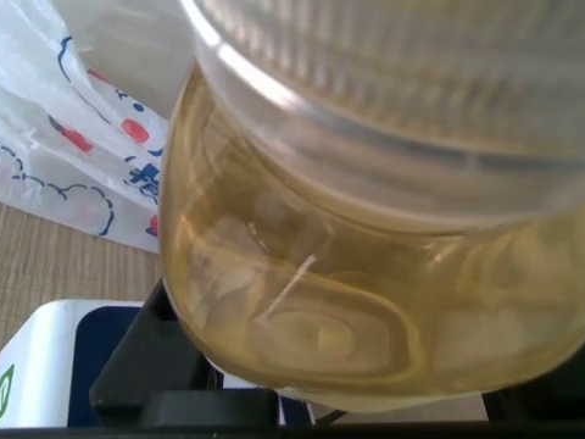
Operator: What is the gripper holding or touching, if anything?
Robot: It looks like a clear container with amber contents or tint
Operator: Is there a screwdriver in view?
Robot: No, there is no screwdriver in view.
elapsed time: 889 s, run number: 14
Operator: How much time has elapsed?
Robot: The elapsed time is 889 s.
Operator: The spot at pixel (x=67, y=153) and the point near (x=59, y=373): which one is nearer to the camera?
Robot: It looks like the point near (x=59, y=373) is nearer.
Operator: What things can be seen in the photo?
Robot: A lidded clear container, a printed plastic bag, a white and blue object, black gripper parts, a wooden surface
